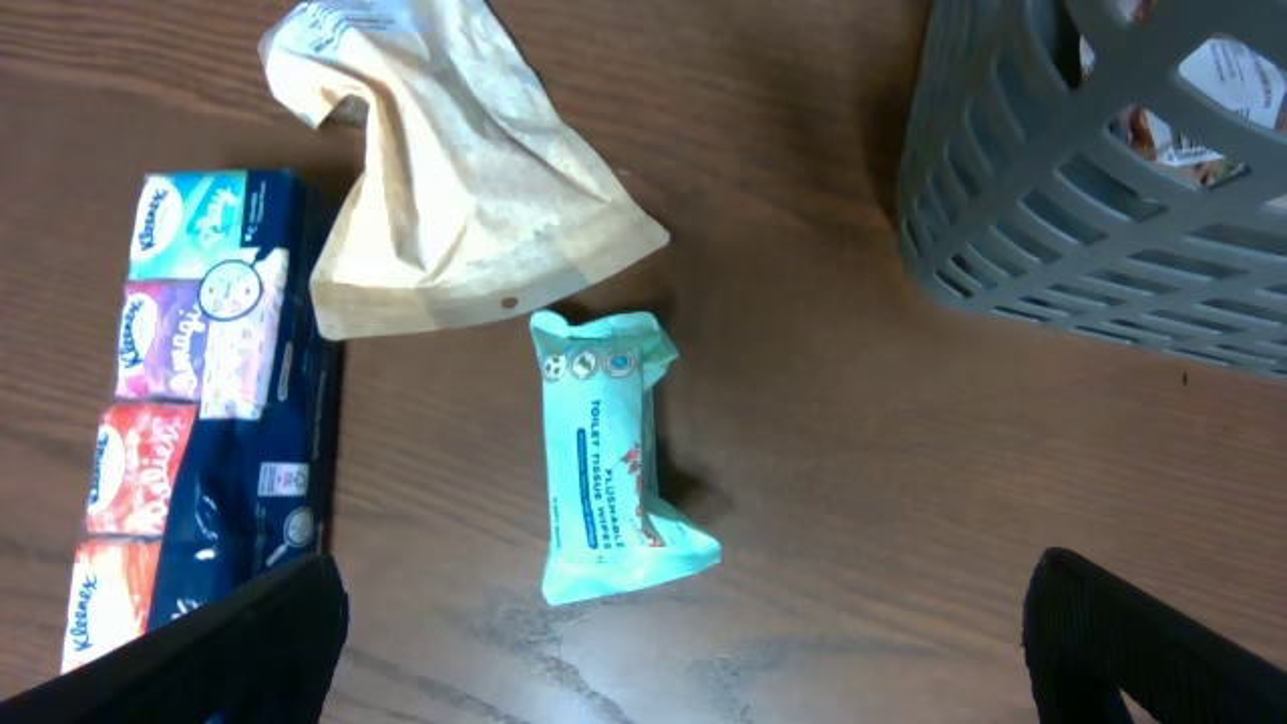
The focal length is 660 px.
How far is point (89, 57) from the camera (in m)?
0.364
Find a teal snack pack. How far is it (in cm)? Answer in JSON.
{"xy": [628, 544], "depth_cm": 26.0}
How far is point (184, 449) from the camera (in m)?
0.262
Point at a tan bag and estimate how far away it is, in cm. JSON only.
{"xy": [493, 220], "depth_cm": 30.1}
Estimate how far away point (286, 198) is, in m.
0.286
